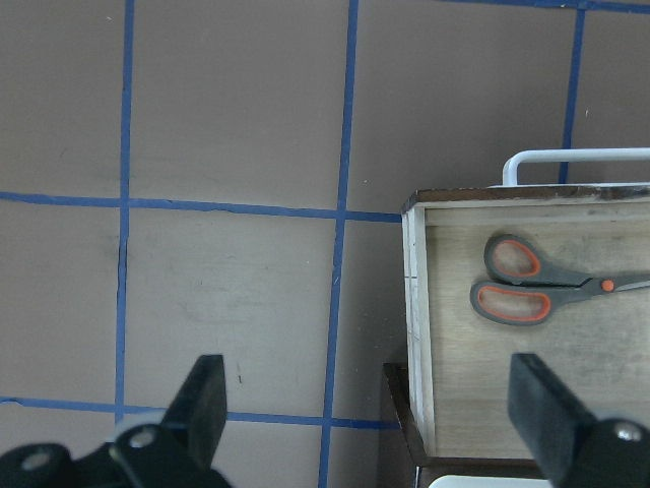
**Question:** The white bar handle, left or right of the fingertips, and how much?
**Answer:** right 22.4 centimeters

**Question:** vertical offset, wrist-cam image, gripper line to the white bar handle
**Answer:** up 6.3 centimeters

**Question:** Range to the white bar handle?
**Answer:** about 39.0 centimeters

